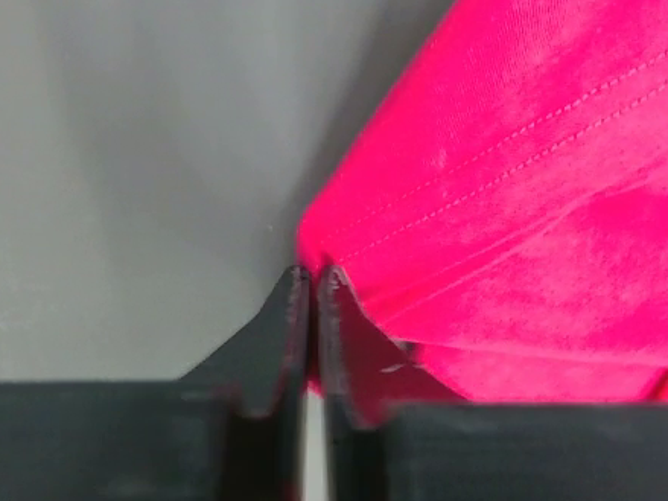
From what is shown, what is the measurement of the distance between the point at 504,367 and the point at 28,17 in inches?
5.54

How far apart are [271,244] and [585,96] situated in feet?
0.255

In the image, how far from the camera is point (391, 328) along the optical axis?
0.476 ft

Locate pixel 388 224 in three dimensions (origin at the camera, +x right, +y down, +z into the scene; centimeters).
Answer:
(1.2, -0.6, 13.2)

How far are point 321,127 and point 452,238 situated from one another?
0.130 feet

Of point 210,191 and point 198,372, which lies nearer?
point 198,372

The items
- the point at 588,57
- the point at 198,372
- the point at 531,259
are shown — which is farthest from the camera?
the point at 531,259

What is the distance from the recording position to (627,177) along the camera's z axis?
0.452 feet

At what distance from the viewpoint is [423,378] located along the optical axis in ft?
0.278

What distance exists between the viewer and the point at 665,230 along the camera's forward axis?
14.8 cm

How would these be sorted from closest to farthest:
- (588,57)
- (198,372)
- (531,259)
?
(198,372)
(588,57)
(531,259)

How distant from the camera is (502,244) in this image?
0.139 meters

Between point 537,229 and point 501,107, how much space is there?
0.101ft

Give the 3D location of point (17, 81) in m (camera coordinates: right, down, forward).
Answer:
(-0.070, -0.037, 0.126)

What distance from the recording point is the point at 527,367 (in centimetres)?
15.8

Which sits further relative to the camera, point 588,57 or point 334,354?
point 588,57

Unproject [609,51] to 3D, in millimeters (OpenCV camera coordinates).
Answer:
(58, -42, 124)

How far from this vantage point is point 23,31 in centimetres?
12.3

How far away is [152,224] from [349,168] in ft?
0.159

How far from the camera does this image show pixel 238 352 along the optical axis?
9.2 cm

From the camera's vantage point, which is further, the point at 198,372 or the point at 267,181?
the point at 267,181

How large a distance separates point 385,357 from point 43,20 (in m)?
0.102

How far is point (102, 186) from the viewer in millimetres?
135
